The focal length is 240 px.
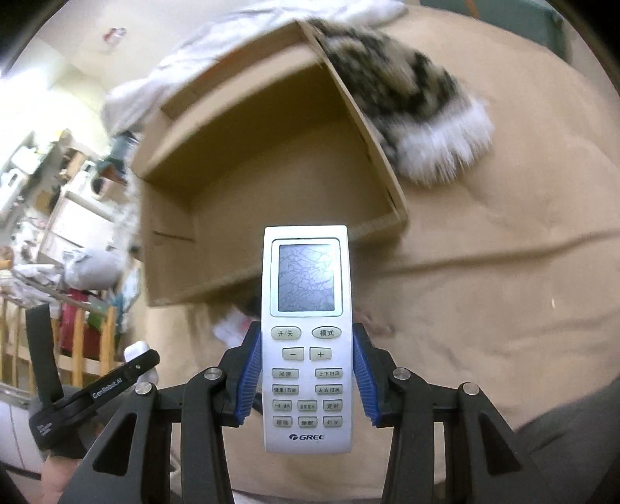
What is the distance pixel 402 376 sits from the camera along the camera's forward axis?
0.240 feet

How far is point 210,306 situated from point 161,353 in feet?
0.472

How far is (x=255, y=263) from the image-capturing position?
11.76 inches

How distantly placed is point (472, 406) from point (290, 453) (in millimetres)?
85

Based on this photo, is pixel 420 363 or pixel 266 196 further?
pixel 266 196

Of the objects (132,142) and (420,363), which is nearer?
(420,363)

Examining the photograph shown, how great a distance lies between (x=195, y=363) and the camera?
290 millimetres

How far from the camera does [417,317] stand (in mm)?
205

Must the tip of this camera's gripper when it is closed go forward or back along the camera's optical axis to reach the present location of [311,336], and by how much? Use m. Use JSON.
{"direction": "back", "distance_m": 0.022}

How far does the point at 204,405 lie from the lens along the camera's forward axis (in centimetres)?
5.9

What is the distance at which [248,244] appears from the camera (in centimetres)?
30.6

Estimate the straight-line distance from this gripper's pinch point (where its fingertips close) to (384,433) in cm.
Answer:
14.4

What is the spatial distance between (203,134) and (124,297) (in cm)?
172.7

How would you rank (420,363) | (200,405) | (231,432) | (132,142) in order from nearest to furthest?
(200,405)
(420,363)
(231,432)
(132,142)

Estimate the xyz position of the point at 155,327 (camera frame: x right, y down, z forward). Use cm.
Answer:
(-28.0, 10.7, 36.1)

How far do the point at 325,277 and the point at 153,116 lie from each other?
1.435ft

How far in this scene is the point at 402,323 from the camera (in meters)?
0.210

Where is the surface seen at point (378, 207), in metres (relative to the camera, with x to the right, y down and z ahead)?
(0.076, -0.066, 0.248)

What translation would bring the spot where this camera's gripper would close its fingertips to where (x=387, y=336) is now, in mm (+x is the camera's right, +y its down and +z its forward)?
(73, 28, 82)

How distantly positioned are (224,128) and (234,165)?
0.083 metres

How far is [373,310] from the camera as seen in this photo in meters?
0.226

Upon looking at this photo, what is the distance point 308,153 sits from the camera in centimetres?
28.3

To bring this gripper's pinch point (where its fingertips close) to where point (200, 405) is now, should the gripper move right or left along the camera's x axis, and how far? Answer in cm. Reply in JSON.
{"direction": "left", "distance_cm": 3.4}

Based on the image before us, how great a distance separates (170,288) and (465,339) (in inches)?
13.46

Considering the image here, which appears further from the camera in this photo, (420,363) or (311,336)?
(420,363)

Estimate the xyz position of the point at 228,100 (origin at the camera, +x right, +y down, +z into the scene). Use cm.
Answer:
(-9.6, -20.2, 22.2)

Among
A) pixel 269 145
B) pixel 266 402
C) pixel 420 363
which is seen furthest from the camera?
pixel 269 145
